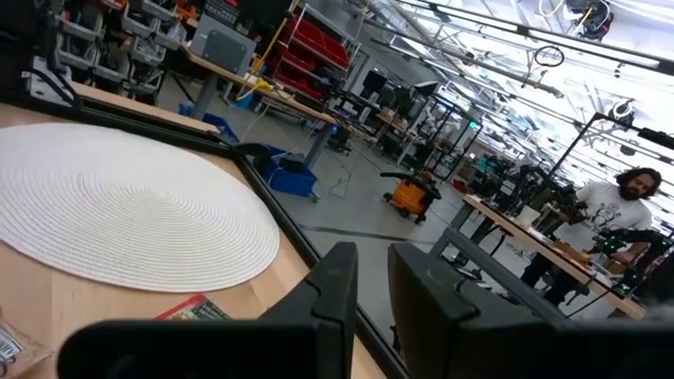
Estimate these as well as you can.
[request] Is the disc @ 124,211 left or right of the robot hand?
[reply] Left.
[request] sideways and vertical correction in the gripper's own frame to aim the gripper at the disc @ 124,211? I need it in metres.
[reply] Left: 0.266 m; down: 0.108 m.
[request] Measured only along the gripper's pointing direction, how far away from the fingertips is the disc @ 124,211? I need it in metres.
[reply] Approx. 0.272 m.
